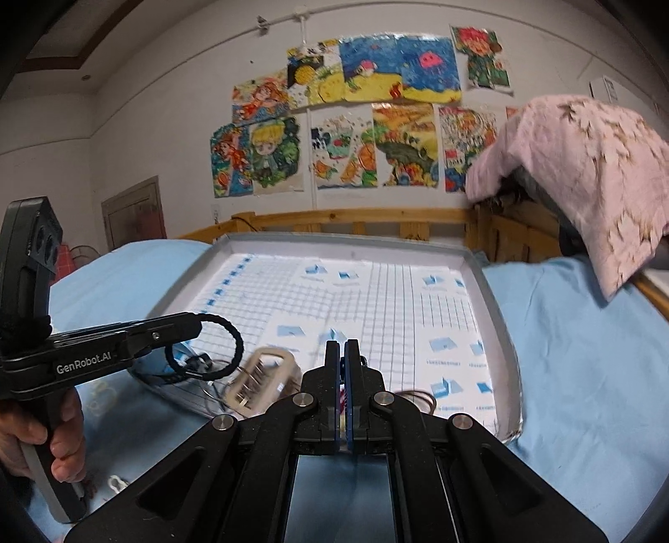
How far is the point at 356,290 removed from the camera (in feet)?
0.956

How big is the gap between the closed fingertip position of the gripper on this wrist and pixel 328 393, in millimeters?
46

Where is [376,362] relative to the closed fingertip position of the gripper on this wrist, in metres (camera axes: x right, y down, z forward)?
(0.033, 0.033, 0.083)

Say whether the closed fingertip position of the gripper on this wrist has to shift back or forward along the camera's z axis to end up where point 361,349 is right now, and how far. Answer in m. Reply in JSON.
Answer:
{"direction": "forward", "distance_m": 0.097}

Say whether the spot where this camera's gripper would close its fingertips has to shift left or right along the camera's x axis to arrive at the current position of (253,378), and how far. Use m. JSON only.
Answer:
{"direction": "left", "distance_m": 0.063}

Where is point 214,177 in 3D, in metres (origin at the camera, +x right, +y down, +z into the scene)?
(-0.628, -0.540, 1.144)

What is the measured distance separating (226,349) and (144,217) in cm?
172.6

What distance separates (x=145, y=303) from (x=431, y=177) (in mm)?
1035

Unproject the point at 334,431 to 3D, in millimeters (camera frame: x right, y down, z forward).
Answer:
(-1, 45, 68)

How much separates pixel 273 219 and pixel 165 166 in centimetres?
84.9

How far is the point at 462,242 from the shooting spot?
985 mm

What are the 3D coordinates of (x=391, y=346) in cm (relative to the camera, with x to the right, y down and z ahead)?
(5.0, 5.8, 22.5)

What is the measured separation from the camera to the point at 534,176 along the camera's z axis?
364 mm

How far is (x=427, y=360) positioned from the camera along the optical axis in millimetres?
208

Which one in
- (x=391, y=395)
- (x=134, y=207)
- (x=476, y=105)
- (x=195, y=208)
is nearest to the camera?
(x=391, y=395)

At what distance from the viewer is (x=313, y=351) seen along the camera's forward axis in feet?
0.738

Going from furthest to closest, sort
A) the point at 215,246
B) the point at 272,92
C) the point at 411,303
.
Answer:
1. the point at 272,92
2. the point at 215,246
3. the point at 411,303

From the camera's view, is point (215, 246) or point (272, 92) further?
point (272, 92)

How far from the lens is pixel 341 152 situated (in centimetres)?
98.4

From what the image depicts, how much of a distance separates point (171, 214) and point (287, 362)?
154.2 cm

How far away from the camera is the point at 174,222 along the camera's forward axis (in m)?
1.307

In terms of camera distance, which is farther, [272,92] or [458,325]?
[272,92]

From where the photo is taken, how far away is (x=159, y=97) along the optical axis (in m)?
1.006

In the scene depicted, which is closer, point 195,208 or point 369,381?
point 369,381

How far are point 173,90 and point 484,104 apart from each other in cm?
166.9

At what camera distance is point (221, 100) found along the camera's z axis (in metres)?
0.974

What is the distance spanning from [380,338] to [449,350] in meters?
0.067
